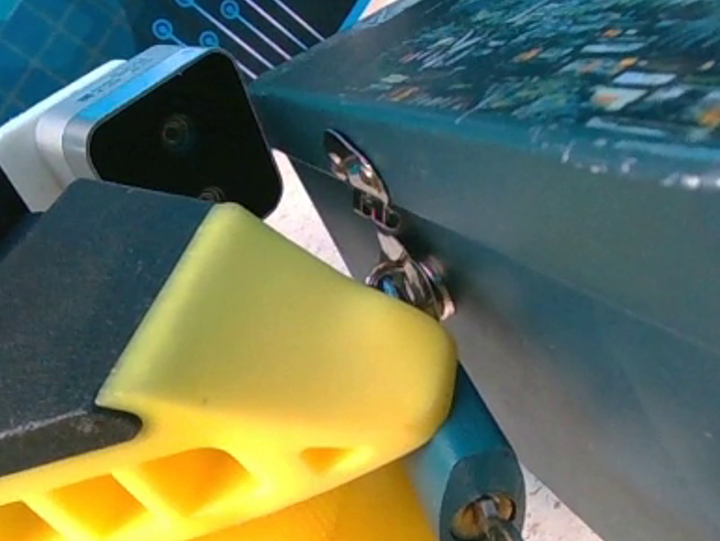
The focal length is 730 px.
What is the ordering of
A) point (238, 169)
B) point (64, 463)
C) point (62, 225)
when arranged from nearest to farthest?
point (64, 463)
point (62, 225)
point (238, 169)

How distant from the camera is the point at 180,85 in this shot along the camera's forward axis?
0.521 feet

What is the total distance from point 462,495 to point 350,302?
26mm

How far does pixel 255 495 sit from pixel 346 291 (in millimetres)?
27

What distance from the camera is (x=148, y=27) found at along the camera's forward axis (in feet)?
2.264

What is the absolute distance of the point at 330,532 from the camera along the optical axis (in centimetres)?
9.1

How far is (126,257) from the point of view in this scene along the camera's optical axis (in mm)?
93

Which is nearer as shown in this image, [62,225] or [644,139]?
[644,139]

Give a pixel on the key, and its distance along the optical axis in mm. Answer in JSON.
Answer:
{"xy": [477, 521], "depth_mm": 84}

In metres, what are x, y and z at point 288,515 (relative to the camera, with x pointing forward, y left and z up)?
(0.090, 0.009, -0.031)

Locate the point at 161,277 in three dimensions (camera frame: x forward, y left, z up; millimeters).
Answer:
(87, 23, -1)

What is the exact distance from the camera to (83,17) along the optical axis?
668 millimetres

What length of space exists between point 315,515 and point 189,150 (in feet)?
0.322

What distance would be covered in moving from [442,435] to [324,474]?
1.4 centimetres

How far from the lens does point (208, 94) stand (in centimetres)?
16.4

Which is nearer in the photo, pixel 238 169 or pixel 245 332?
pixel 245 332

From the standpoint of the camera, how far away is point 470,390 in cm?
8.8

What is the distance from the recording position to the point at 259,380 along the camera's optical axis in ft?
0.262
